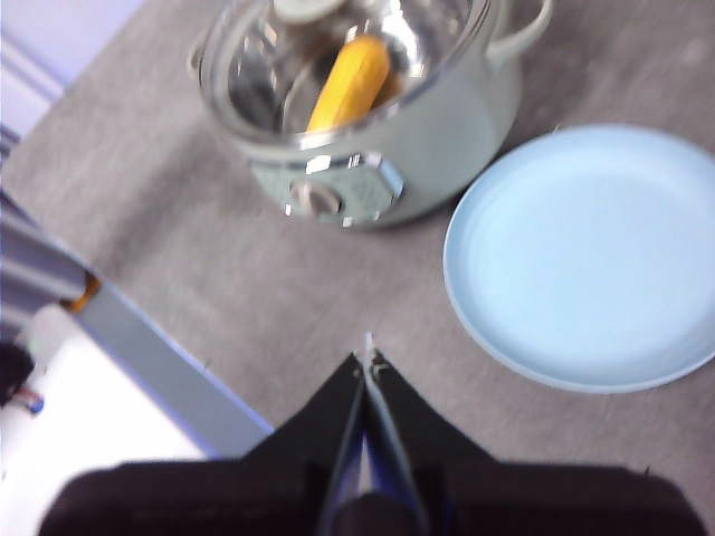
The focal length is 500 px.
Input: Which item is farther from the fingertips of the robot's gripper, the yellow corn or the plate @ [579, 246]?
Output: The yellow corn.
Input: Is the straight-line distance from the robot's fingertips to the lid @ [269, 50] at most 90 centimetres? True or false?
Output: True.
